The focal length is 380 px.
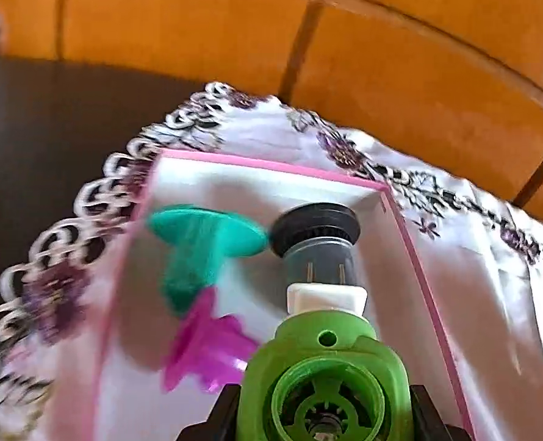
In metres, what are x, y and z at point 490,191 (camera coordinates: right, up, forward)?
(0.318, 0.056, 0.489)

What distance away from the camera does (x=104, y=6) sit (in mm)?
442

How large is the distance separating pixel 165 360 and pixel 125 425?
0.042 metres

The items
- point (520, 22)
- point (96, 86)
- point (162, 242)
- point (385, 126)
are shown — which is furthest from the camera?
point (385, 126)

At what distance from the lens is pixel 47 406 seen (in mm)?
151

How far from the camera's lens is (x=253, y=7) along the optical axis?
1.373 feet

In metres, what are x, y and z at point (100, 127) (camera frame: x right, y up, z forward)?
(-0.175, 0.101, 0.349)

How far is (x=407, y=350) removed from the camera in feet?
0.712

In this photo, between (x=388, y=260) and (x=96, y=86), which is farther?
(x=96, y=86)

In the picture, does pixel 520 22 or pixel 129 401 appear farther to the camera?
pixel 520 22

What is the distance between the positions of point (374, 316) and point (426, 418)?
15.6 centimetres

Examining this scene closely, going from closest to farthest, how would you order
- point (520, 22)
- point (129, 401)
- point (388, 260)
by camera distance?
point (129, 401)
point (388, 260)
point (520, 22)

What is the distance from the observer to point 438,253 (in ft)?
1.005

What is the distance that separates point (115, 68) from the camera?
18.74 inches

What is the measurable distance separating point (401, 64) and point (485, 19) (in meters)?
0.124

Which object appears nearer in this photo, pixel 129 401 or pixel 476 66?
pixel 129 401

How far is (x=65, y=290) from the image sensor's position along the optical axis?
0.206 metres

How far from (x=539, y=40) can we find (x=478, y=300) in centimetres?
34.3

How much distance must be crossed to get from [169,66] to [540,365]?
22.11 inches

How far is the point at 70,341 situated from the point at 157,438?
0.248 feet

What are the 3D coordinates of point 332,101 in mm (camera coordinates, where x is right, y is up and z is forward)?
(76, 159, 476)

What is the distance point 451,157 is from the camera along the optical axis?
475 mm

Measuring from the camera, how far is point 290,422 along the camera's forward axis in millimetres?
86
